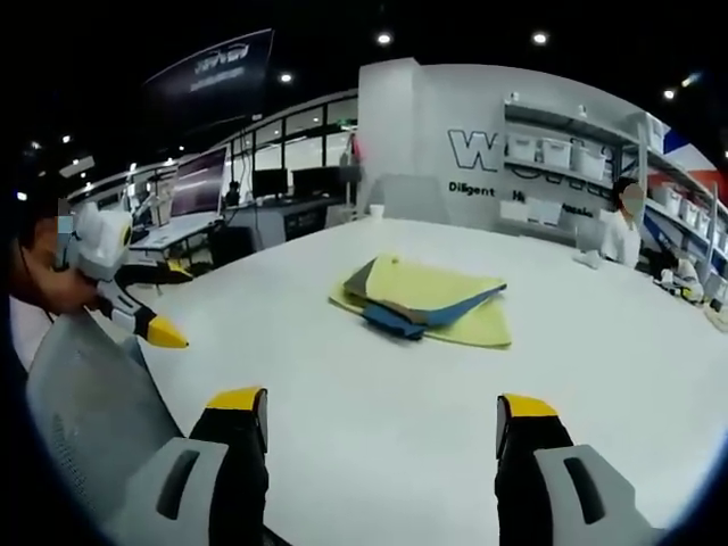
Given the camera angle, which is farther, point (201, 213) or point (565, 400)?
point (201, 213)

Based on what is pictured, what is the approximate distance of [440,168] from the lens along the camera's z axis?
8.075ft

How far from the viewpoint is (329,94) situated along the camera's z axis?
2954mm

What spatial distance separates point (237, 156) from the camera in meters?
4.489

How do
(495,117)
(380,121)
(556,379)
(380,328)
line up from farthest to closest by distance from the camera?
(380,121), (495,117), (380,328), (556,379)

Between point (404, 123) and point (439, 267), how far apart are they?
2.444 m

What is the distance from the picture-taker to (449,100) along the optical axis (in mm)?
2075

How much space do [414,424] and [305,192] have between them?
2982 mm

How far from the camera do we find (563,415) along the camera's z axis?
0.176 metres

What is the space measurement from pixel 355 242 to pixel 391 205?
0.627 m

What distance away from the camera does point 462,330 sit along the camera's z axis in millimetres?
333

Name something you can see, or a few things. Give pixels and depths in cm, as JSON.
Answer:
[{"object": "garment", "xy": [427, 299], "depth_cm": 41.3}]

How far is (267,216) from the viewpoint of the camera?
217.3 centimetres

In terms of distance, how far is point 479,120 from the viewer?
2040 mm

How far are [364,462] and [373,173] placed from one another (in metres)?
2.850

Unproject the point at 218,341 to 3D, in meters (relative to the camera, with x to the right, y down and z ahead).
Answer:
(-0.237, 0.086, 0.296)

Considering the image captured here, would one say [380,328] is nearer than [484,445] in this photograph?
No

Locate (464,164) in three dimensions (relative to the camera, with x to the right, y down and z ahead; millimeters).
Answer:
(970, -1339, 2328)
